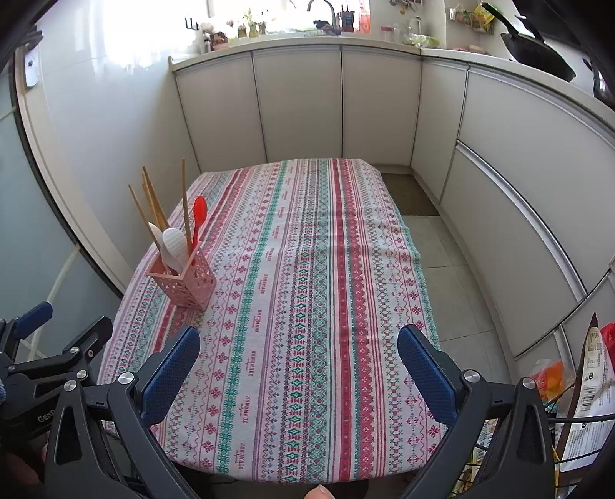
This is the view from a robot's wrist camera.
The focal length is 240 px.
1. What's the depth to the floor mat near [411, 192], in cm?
113.5
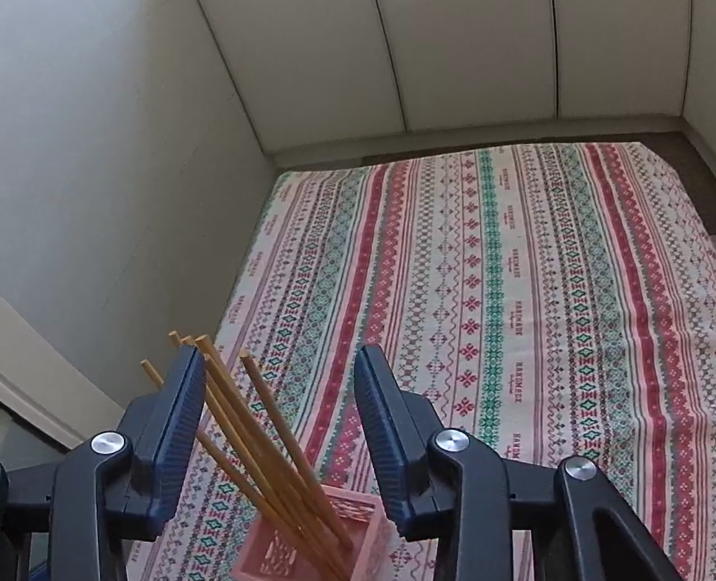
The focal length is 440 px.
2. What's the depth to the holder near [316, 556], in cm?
26.9
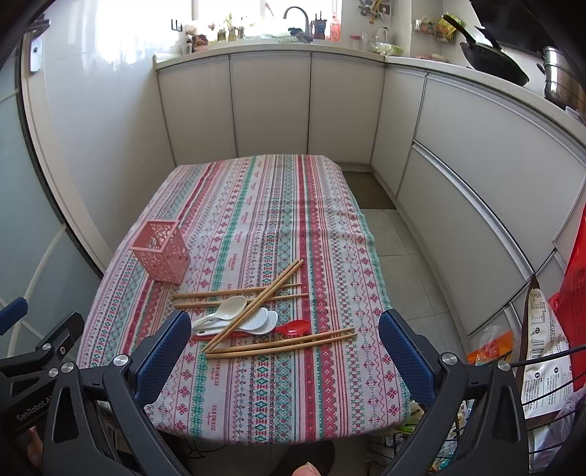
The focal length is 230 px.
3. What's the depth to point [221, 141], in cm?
113.5
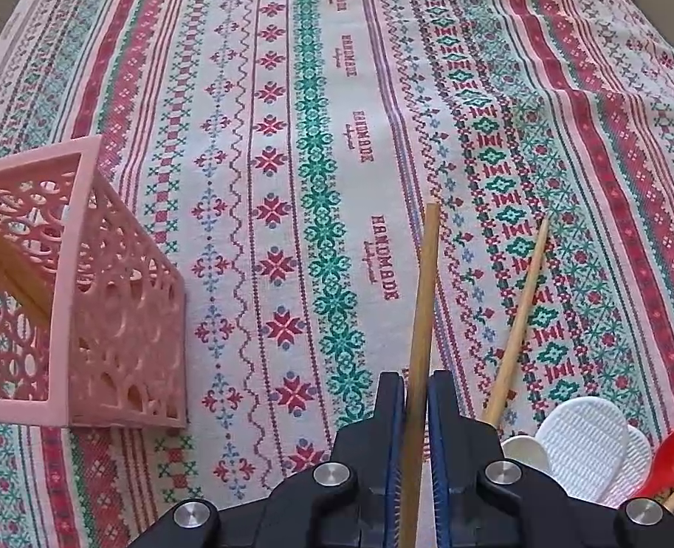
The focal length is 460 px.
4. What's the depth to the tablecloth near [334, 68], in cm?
25.8
